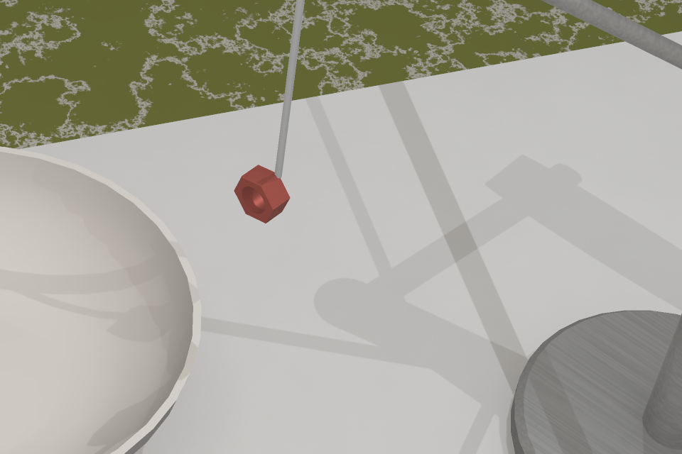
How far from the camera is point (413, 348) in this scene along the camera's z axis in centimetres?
69.6

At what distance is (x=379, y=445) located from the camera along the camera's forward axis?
0.66m

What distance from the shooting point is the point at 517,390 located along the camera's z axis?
2.206 feet

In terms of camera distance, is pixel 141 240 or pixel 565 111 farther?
pixel 565 111

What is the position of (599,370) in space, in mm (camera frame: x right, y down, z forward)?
(101, 56, 681)

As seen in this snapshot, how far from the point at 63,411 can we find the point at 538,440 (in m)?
0.18

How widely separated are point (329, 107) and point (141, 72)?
99.2cm

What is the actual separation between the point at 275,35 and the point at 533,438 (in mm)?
1213

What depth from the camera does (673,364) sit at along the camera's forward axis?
633 millimetres

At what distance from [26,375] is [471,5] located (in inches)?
51.38

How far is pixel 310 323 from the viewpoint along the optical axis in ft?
2.29

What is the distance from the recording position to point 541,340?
0.71 meters

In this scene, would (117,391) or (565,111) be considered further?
(565,111)

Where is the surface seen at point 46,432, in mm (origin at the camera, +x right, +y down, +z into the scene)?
(-108, 76, 641)

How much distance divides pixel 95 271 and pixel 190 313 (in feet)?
0.20

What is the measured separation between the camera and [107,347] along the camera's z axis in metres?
0.67

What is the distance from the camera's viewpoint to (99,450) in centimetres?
62.5

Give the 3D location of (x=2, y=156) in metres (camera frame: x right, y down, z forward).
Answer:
(-0.133, -0.028, 0.681)

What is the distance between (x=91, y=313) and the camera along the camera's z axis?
2.218ft

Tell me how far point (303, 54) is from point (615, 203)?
1066 mm
